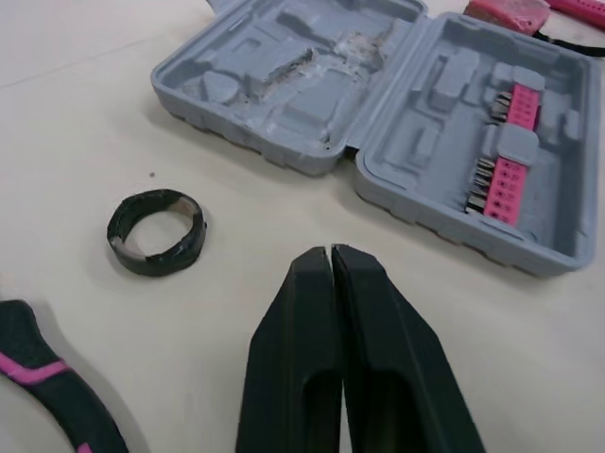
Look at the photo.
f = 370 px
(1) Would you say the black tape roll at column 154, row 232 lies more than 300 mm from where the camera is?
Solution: No
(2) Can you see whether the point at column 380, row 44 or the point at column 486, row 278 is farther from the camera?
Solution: The point at column 380, row 44
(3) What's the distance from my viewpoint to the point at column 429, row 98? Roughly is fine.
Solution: 229 mm
